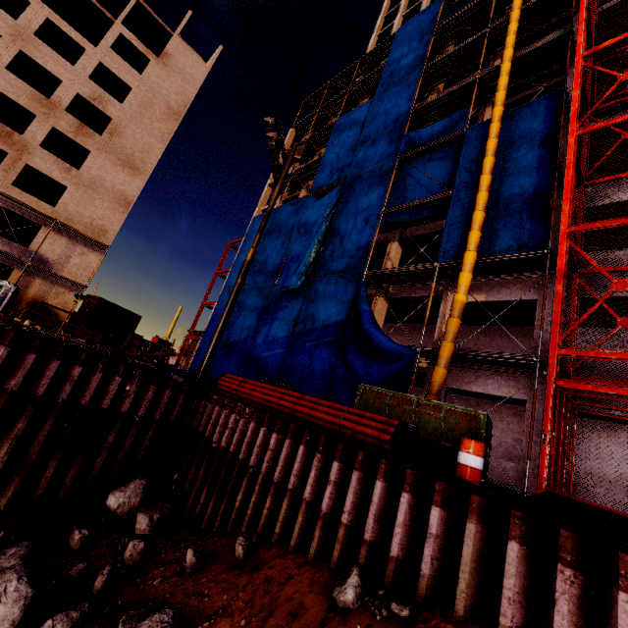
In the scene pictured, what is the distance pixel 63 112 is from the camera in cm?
2680

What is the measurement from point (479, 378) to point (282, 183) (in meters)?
11.6

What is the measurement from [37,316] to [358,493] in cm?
2681

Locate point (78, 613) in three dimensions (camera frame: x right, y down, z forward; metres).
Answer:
(-4.05, 5.14, 5.39)

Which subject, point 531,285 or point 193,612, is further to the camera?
point 531,285

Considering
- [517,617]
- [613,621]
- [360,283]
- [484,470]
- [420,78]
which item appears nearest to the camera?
[613,621]

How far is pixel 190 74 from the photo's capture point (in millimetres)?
34312

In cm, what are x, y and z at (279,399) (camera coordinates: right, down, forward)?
(-91, 223, 816)

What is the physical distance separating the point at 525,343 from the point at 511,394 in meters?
5.60

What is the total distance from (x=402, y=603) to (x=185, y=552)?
486 centimetres

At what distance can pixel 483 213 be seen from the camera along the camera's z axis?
12.8 m

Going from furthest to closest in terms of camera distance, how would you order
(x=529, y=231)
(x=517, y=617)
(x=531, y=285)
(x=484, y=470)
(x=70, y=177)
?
1. (x=70, y=177)
2. (x=531, y=285)
3. (x=529, y=231)
4. (x=484, y=470)
5. (x=517, y=617)

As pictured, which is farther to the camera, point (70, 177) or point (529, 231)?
point (70, 177)

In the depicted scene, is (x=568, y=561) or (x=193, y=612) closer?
(x=568, y=561)

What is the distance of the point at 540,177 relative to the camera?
12312 millimetres

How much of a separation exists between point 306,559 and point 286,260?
18.6 m

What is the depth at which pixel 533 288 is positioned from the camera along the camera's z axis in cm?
1232

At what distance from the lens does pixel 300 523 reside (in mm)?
6066

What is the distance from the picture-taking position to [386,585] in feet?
15.3

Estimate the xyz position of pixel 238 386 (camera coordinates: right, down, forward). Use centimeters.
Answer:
(-232, 223, 971)

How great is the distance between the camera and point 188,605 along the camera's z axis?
5.49m

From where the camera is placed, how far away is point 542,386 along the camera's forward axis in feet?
35.8

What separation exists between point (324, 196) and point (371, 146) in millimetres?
4534
